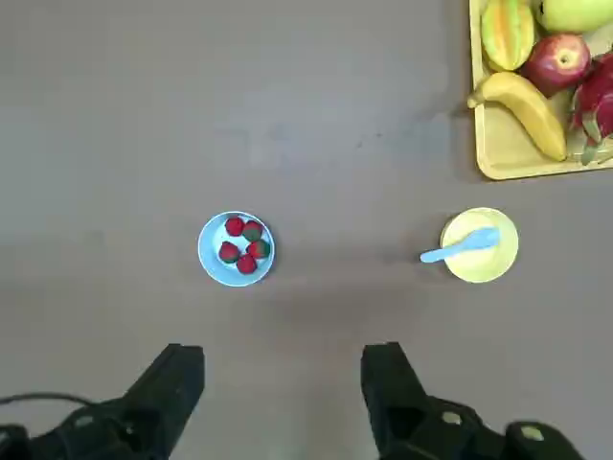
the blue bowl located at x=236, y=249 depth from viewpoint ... 601 mm
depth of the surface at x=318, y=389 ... 665 mm
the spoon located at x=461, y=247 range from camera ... 583 mm
